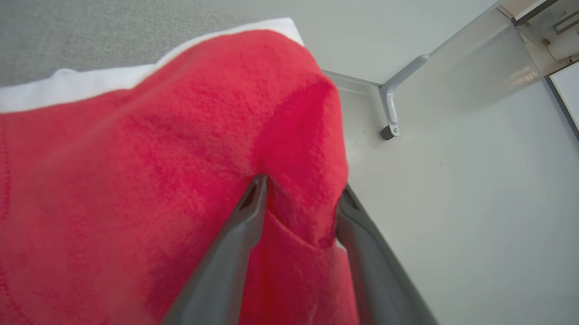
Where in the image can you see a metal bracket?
[389,104]

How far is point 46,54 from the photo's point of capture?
13.2 centimetres

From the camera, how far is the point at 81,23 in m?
0.15

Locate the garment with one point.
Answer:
[135, 180]

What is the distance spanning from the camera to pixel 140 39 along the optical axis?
16.7 cm

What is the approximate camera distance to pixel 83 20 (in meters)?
0.15

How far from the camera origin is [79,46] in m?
0.14

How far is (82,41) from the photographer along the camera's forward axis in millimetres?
146

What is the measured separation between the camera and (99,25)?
0.16 meters

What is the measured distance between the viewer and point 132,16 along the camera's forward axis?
0.17 m
